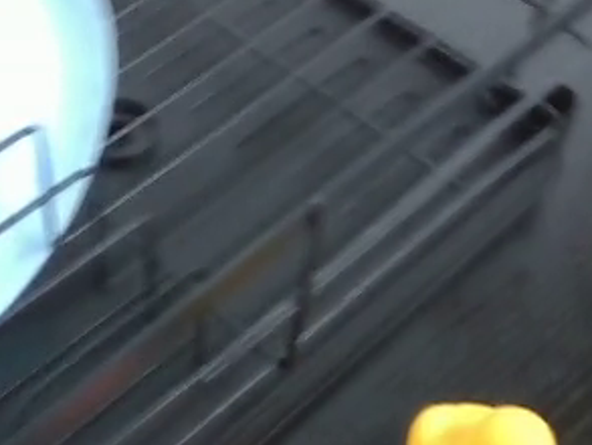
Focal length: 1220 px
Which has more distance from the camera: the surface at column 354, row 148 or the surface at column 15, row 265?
The surface at column 354, row 148.

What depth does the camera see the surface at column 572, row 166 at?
61.1 cm.

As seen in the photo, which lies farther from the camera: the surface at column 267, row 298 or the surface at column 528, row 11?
The surface at column 528, row 11.

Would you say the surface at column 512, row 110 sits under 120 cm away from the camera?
Yep.

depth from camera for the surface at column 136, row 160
57.8 cm.

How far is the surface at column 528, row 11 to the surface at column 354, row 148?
15.3 cm.

